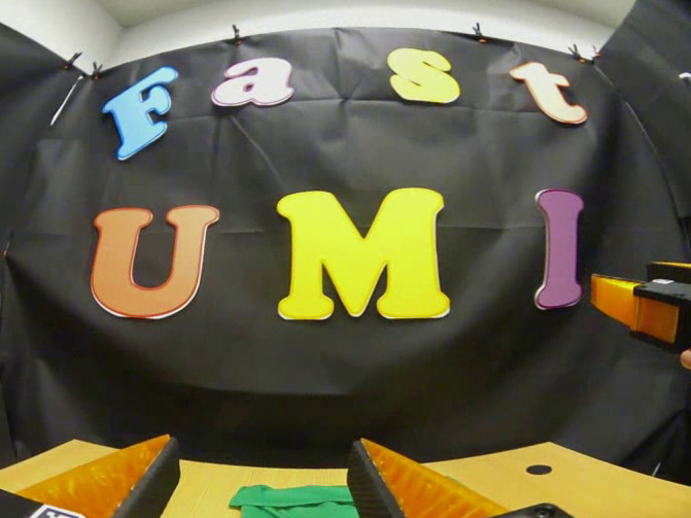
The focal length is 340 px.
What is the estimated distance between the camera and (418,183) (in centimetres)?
64.3

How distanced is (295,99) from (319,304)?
53.3 cm

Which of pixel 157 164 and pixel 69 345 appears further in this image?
pixel 157 164

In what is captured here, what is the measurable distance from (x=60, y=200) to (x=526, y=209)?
1.028 meters

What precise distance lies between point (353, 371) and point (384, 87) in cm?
70.1

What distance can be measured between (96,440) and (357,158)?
872mm

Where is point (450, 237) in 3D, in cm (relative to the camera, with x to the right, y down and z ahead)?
(20.5, -5.0, 61.7)

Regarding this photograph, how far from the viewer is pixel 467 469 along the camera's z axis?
0.479 meters

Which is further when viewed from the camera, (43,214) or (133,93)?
(133,93)

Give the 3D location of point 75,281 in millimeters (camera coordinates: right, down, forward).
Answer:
(-532, 37, 497)

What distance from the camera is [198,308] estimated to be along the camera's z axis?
0.541m

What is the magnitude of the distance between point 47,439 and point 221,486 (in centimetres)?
44.5

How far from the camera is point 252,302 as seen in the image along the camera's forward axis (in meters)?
0.561

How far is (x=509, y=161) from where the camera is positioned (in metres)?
0.650

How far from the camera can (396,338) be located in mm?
563

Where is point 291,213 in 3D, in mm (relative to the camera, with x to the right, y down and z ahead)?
(-98, -98, 615)

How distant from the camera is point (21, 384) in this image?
40.1 cm

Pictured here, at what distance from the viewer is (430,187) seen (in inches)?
25.22

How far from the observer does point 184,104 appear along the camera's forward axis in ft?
2.227

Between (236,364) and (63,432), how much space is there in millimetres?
456
